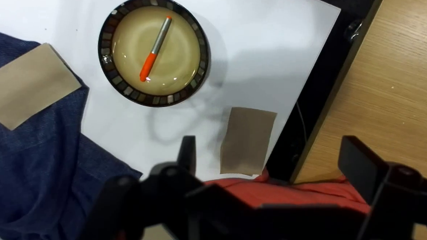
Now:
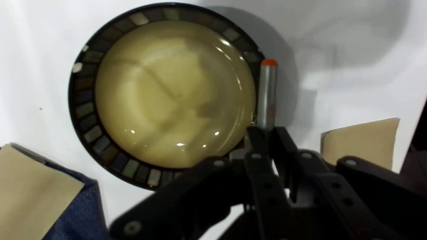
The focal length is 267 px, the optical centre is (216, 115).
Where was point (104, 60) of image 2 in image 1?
[127, 15]
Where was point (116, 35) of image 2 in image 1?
[139, 5]
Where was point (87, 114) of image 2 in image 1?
[107, 39]
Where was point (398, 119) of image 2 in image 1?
[276, 113]
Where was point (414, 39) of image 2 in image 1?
[290, 68]
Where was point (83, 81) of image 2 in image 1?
[113, 20]
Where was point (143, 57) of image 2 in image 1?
[148, 22]
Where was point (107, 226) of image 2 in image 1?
[82, 121]
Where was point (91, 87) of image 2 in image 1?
[115, 26]
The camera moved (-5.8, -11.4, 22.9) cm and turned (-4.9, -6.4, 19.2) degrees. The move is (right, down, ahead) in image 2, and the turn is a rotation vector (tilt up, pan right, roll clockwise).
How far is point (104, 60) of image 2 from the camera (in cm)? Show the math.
Match in image 1: (127, 15)
Lens distortion: small
With the camera's turn undone = (127, 15) rotated by (4.9, 6.4, -19.2) degrees = (125, 23)
Shift in y = 23 - 60 = -37 px
Pixels from centre = 23 - 115 = -92 px
Depth = (focal length * move down - pixels from centre * move ahead) / shift = (267 * (-11.4) - (-92) * 22.9) / (-37) = (-3043.8 - (-2106.8)) / (-37) = -937 / (-37) = 25.3 cm
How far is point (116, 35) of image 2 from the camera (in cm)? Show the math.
Match in image 1: (139, 5)
Lens distortion: small
With the camera's turn undone = (139, 5) rotated by (4.9, 6.4, -19.2) degrees = (132, 9)
Shift in y = 9 - 35 = -26 px
Pixels from centre = 9 - 115 = -106 px
Depth = (focal length * move down - pixels from centre * move ahead) / shift = (267 * (-11.4) - (-106) * 22.9) / (-26) = (-3043.8 - (-2427.4)) / (-26) = -616.4 / (-26) = 23.7 cm
